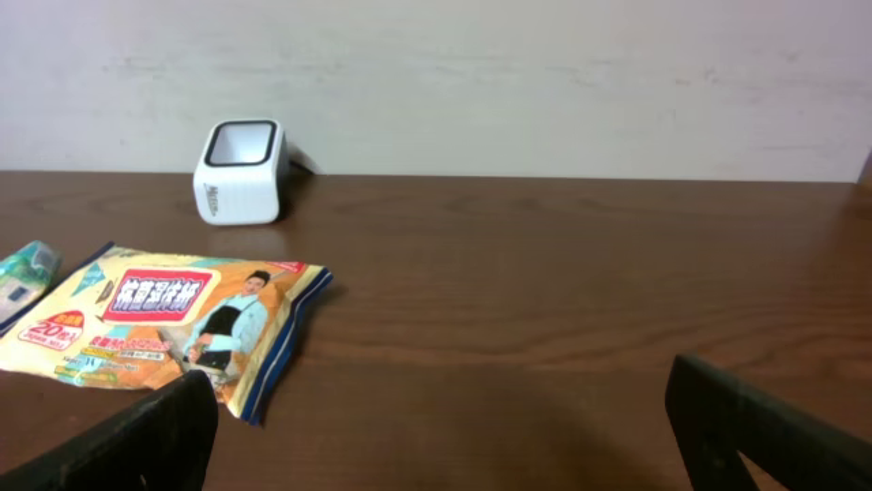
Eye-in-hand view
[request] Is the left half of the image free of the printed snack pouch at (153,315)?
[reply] no
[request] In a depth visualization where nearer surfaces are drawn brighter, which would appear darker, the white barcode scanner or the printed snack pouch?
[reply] the white barcode scanner
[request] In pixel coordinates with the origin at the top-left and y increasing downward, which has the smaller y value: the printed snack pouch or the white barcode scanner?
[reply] the white barcode scanner
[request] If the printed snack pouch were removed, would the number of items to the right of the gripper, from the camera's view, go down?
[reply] no
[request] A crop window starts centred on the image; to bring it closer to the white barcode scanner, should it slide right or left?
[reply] left
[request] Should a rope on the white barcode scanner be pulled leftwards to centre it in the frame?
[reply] no
